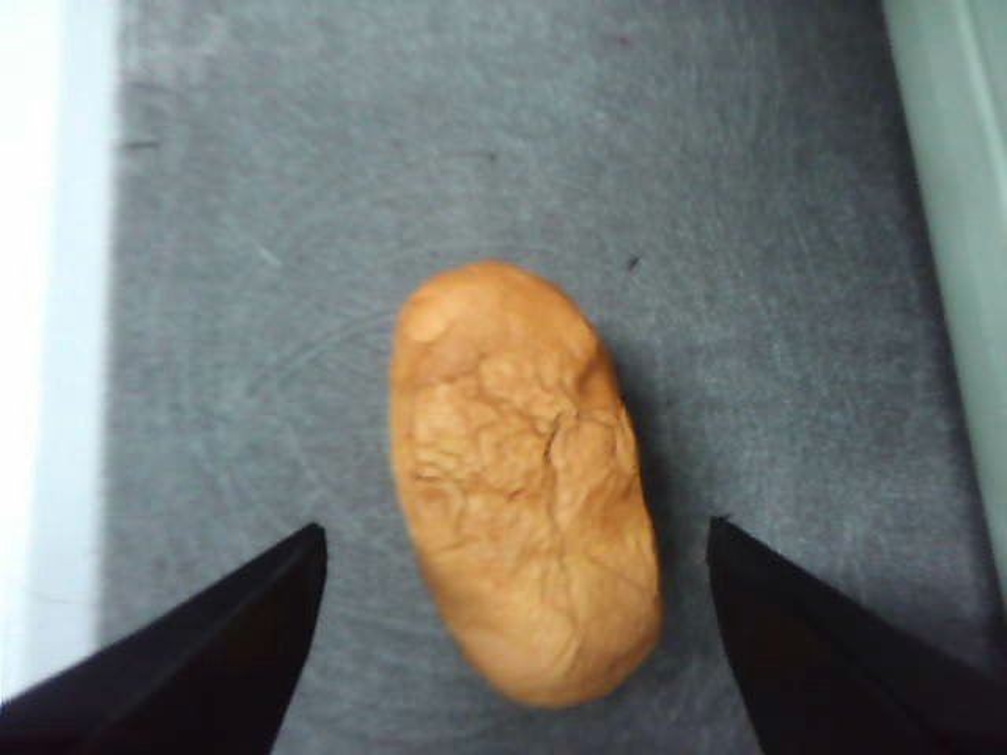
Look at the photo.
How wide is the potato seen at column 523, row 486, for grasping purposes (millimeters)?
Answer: Roughly 48 mm
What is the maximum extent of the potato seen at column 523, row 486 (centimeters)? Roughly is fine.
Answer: Roughly 9 cm
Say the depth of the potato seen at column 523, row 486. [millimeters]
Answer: Roughly 137 mm
